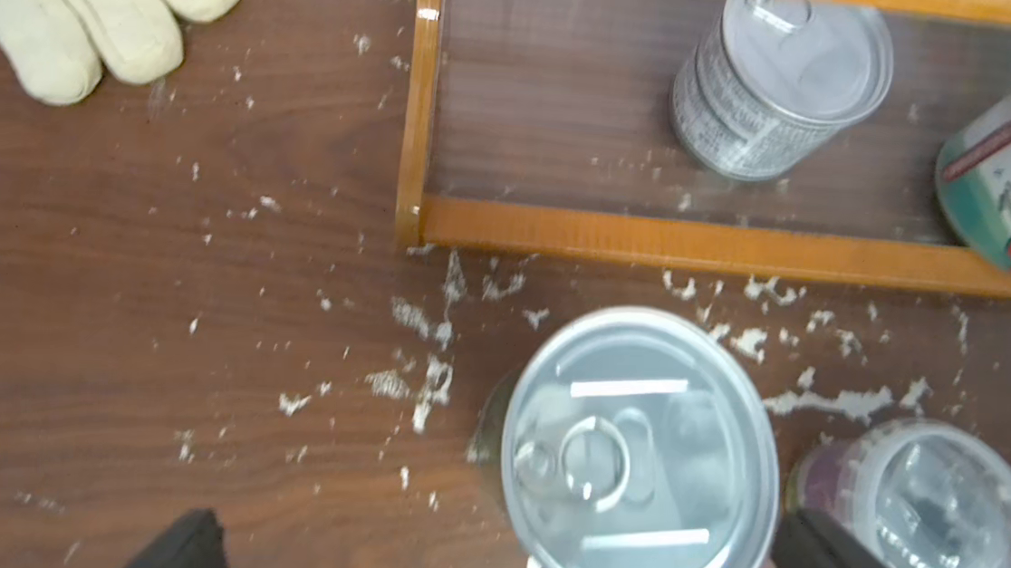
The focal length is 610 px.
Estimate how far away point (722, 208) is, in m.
0.32
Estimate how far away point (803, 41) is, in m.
0.26
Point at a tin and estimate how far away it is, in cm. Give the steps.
Location: (639, 468)
Edge pixels: (506, 508), (772, 437)
Size in pixels = sqrt((772 - 506)**2 + (508 - 437)**2) = 275 px
True size ~ 7.6 cm
Depth = focal length * true size / size in pixels = 610 * 7.6 / 275 = 16.9 cm
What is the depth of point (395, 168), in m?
0.31
